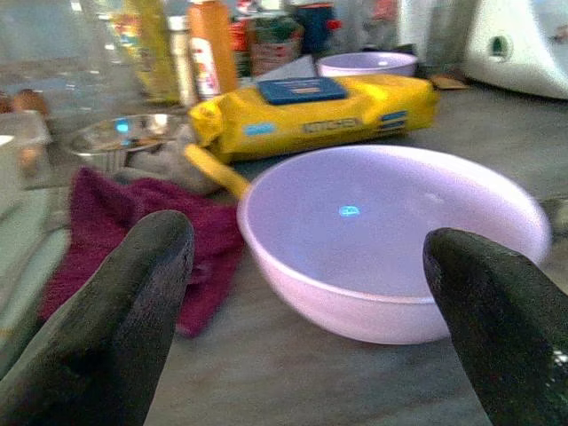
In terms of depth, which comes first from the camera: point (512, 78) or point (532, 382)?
point (532, 382)
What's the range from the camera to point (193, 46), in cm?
44.9
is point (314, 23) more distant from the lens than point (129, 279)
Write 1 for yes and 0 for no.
1
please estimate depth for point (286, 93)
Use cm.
37.0
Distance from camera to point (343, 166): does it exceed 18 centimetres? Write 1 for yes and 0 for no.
1
